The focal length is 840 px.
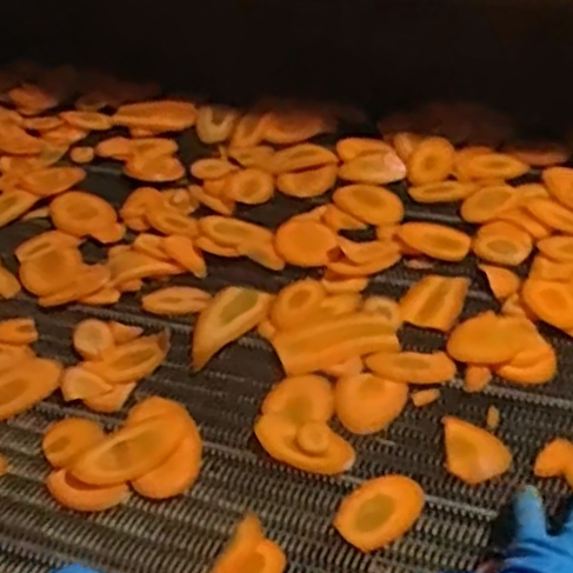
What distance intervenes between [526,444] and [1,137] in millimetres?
721

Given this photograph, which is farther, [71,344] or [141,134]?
[141,134]

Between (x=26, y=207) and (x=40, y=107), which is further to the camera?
(x=40, y=107)

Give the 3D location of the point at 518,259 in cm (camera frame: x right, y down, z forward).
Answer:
(20.5, -2.3, 75.8)

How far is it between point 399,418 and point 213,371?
0.489 feet

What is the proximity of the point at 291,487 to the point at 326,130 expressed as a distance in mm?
526

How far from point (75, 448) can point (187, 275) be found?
0.732 ft

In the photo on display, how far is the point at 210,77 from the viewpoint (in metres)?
1.281

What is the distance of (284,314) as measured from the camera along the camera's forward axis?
701 millimetres

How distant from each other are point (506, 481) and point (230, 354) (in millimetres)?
234

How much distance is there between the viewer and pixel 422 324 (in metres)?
0.692

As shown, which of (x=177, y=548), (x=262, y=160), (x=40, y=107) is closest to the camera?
(x=177, y=548)

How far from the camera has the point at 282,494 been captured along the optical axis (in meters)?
0.554

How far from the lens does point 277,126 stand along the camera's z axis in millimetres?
989

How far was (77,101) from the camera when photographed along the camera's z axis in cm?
106.6

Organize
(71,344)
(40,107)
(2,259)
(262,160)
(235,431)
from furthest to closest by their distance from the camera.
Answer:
(40,107), (262,160), (2,259), (71,344), (235,431)

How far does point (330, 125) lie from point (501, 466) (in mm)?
529

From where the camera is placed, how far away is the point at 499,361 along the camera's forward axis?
63.9 cm

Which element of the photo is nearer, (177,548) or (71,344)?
(177,548)

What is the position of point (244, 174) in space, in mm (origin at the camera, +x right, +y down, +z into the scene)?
(-45, -116, 890)

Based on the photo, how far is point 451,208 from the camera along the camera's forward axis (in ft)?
2.754

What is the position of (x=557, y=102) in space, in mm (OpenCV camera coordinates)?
(297, -201, 957)

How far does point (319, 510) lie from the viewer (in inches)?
21.39
